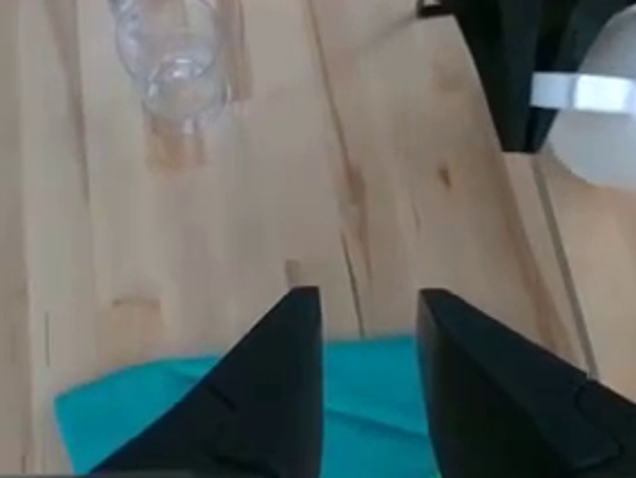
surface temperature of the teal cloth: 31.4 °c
**Question:** Point (471, 99) or the teal cloth at (126, 407): which one is nearer the camera? Answer in JSON.
**Answer:** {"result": "teal cloth at (126, 407)"}

**Question:** Point (427, 41) is how far from the camera? Use centimeters. Answer in JSON.
**Answer:** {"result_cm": 57.2}

**Question:** How far does point (463, 278) lie from the point of view of this shot? Use centimeters. Answer in JSON.
**Answer:** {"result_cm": 51.5}

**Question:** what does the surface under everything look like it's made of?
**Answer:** it looks like it's made of wood.

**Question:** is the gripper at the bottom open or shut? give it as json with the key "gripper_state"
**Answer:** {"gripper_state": "open"}

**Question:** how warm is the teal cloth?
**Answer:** 31.4 °c

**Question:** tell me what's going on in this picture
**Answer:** a gripper's two dark fingers are over a wooden surface with a teal cloth between and behind them, a clear glass-like container at the top left, and a black thing with a rounded whitish object at the top right.

